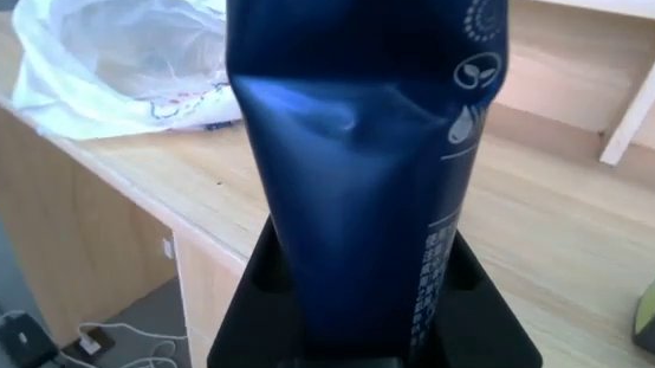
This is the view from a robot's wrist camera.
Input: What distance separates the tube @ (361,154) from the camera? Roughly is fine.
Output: 5 centimetres.
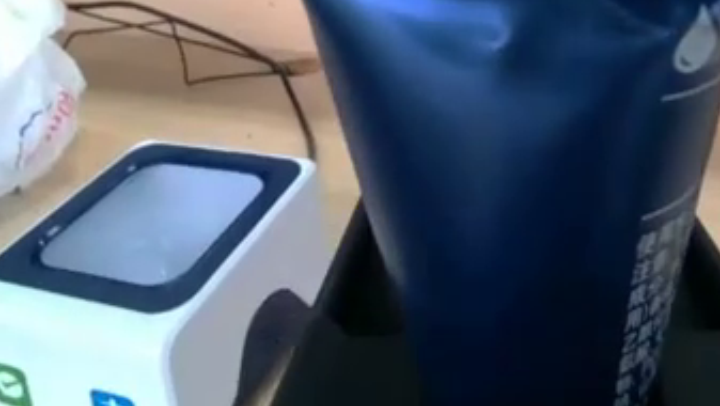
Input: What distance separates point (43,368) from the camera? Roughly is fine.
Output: 24 centimetres.
